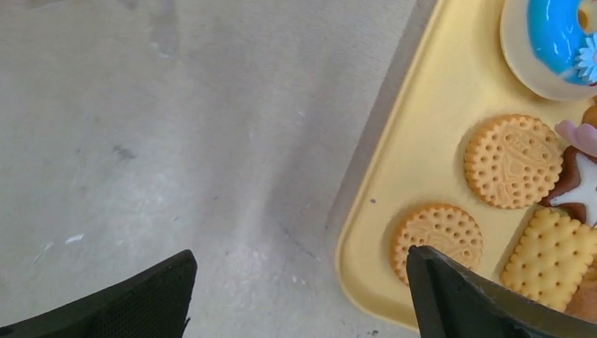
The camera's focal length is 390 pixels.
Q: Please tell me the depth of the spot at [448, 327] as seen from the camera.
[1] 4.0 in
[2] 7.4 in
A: 1
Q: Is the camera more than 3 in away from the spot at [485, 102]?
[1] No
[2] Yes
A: 2
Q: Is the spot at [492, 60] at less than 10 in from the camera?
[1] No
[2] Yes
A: 2
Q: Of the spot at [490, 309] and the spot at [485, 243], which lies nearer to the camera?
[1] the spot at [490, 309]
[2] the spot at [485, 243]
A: 1
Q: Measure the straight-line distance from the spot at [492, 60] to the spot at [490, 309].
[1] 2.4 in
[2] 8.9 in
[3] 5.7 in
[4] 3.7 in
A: 3
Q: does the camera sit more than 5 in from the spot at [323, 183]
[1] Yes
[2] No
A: 1
